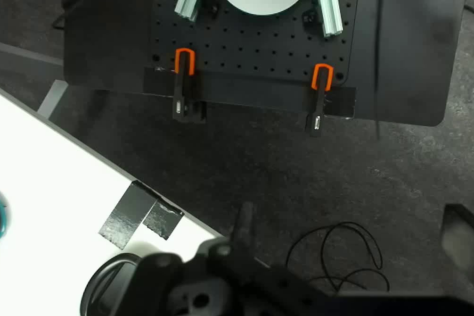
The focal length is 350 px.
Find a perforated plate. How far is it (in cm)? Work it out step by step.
Pixel: (247, 45)
Edge pixels: (152, 28), (351, 42)
Apparent span = √((351 - 152)² + (42 - 28)²) = 199 px
Actual span ≈ 30.0 cm
Depth = focal length × actual span / apparent span = 350 × 30.0 / 199 = 52.8 cm
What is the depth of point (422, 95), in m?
0.529
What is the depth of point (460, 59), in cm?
126.1
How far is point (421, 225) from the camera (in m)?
1.344
